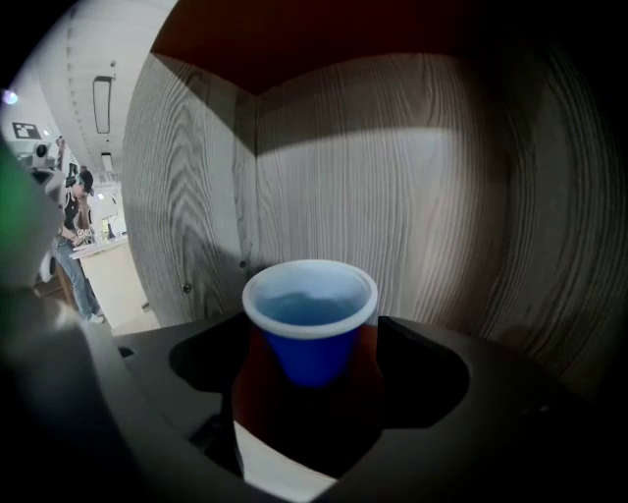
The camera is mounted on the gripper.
Say the depth of the cup located at 311,306. Measure in m. Leave out the unit.
0.095
If I'm looking through this camera, how far away is the surface at 315,293, in m? Leave out the unit.
0.094
Tell me which of the surface at 375,231 and the surface at 256,146 sits nearer to the lens.
surface at 375,231
